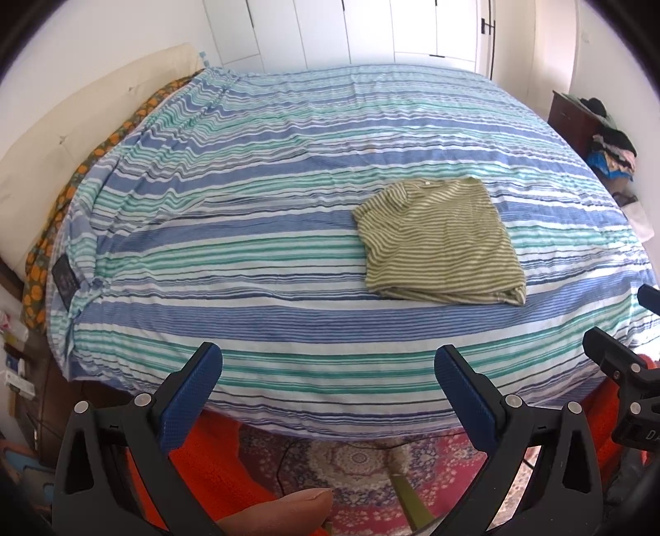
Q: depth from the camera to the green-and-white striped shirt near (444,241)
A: 33.0 centimeters
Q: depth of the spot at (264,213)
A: 46.3 centimeters
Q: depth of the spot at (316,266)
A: 37.3 centimeters
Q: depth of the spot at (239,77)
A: 102.0 centimeters
